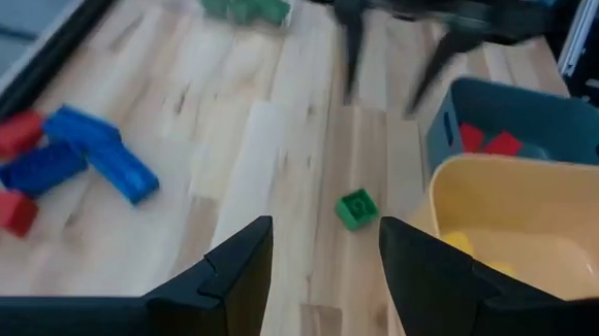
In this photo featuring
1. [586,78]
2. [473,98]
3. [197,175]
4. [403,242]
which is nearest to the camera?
[403,242]

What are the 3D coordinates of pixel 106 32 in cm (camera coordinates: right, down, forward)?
(-25.3, -17.8, 43.4)

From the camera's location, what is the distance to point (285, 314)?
29.0 cm

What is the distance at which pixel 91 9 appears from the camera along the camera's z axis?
43.2 cm

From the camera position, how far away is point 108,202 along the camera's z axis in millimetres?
314

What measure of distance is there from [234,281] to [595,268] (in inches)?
18.21

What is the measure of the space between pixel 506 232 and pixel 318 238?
0.701 ft

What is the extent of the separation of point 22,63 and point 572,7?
831 mm

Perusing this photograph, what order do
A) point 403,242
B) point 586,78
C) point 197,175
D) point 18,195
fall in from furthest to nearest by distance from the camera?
point 586,78 > point 197,175 > point 18,195 > point 403,242

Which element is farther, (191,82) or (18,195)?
(191,82)

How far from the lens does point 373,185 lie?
382 millimetres

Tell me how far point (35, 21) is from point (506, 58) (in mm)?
1918

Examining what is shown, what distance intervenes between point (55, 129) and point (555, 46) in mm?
791

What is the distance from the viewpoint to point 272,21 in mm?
495

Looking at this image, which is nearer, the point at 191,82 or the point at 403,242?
the point at 403,242

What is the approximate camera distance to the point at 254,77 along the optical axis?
438 mm

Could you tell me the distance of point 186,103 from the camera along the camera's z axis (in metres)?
0.395

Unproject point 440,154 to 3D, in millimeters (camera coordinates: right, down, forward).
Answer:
(163, -16, 387)

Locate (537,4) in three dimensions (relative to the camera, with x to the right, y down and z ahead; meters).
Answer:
(0.156, -0.107, 0.220)

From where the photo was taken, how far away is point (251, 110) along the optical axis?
16.04 inches

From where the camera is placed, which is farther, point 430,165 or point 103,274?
point 430,165

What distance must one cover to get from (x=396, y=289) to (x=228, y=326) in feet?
0.163

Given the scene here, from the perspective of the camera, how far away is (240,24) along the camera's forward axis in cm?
49.0
